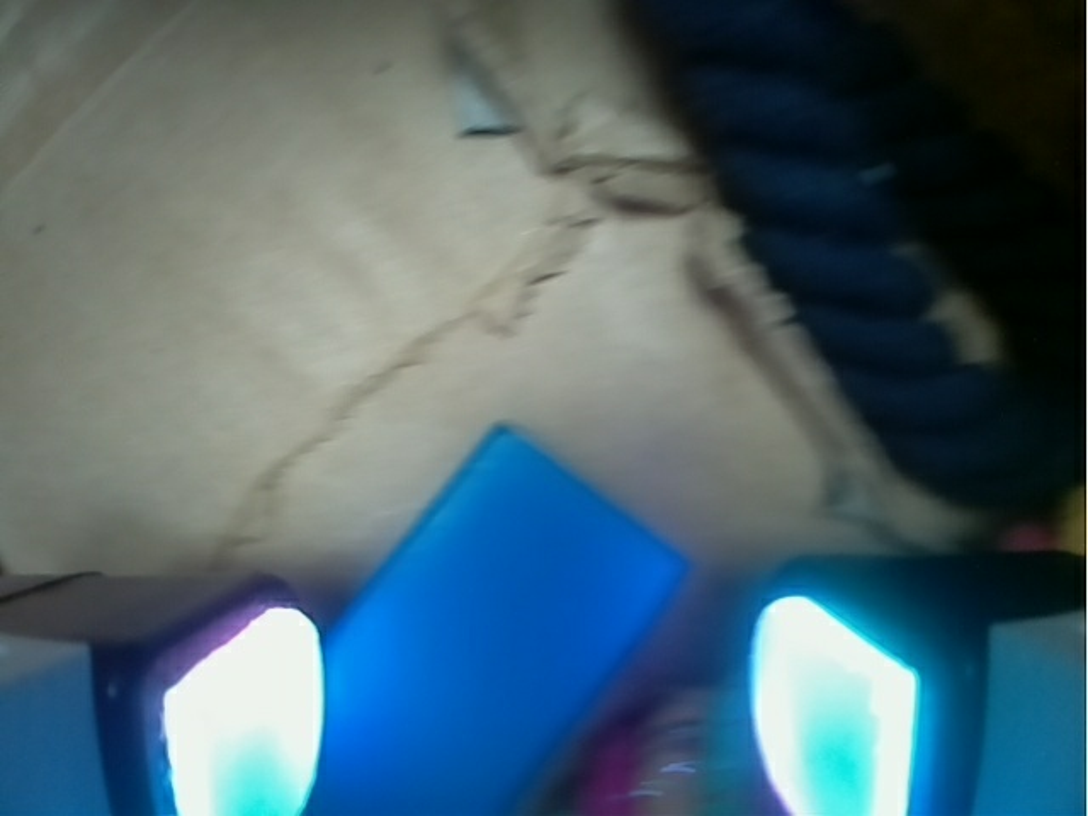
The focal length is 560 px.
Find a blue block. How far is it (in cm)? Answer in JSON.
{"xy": [473, 655], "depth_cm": 6.5}
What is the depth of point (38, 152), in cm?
7.6
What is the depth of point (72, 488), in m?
0.08
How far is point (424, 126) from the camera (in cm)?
8.1
